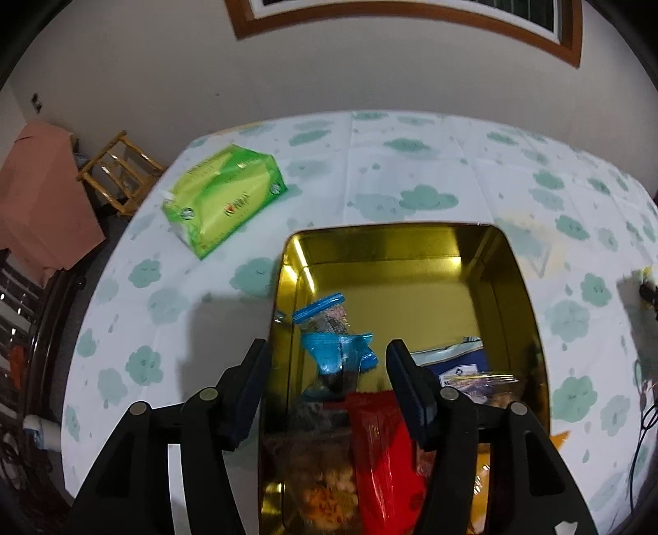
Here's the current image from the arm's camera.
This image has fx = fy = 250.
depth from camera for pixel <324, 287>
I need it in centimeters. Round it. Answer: Pixel <324, 287> sits 22cm from the camera.
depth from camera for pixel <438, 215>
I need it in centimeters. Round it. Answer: Pixel <438, 215> sits 24cm from the camera.
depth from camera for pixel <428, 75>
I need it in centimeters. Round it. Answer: Pixel <428, 75> sits 72cm from the camera.
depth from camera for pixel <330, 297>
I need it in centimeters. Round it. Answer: Pixel <330, 297> sits 19cm from the camera.
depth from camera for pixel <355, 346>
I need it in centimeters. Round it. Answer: Pixel <355, 346> sits 15cm from the camera.
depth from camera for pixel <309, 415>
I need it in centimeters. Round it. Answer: Pixel <309, 415> sits 14cm from the camera.
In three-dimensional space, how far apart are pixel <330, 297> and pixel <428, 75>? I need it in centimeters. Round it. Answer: The real-world distance between pixel <330, 297> and pixel <428, 75> is approximately 108cm.
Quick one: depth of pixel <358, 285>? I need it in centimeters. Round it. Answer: Judging by eye, pixel <358, 285> is 21cm from the camera.
